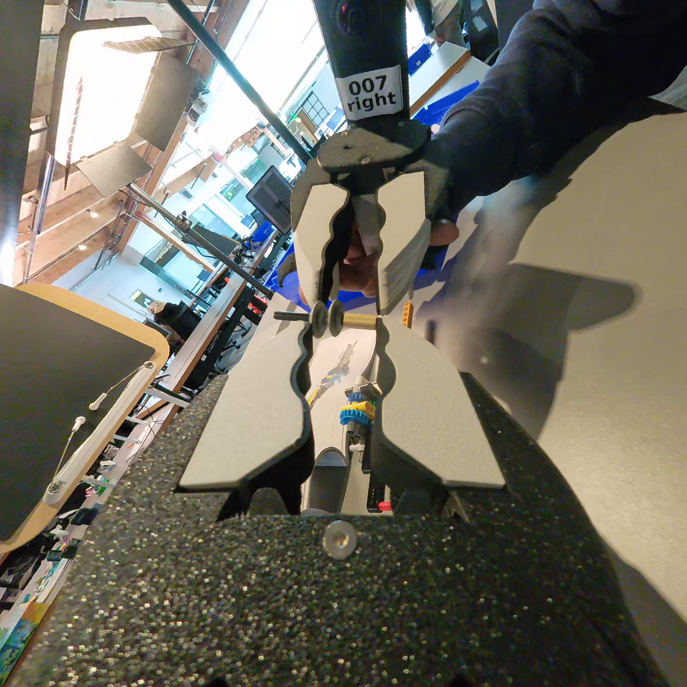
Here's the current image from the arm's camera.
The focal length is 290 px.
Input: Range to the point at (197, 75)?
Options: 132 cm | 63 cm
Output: 63 cm
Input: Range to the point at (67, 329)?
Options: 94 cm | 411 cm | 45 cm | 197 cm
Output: 45 cm
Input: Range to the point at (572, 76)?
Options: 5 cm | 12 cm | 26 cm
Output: 26 cm
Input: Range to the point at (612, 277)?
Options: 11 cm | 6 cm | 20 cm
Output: 20 cm
